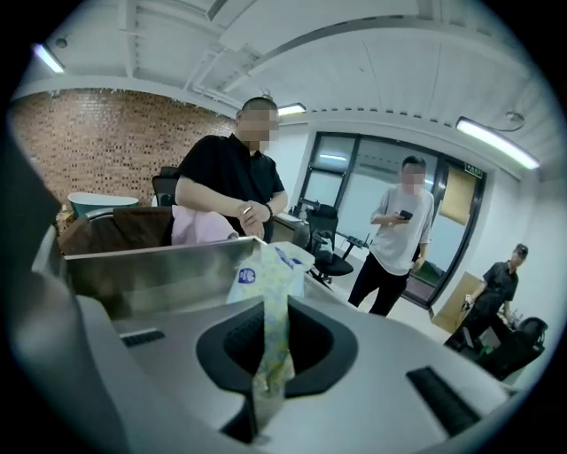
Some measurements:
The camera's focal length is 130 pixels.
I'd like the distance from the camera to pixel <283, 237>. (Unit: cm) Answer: 191.1 cm.
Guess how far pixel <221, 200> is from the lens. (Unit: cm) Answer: 42.7 cm, roughly.
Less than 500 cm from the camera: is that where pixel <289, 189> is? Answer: yep
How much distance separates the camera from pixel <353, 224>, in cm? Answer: Pixel <353, 224> sits about 233.8 cm away.
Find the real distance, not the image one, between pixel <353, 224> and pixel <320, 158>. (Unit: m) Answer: Roughly 1.570 m.
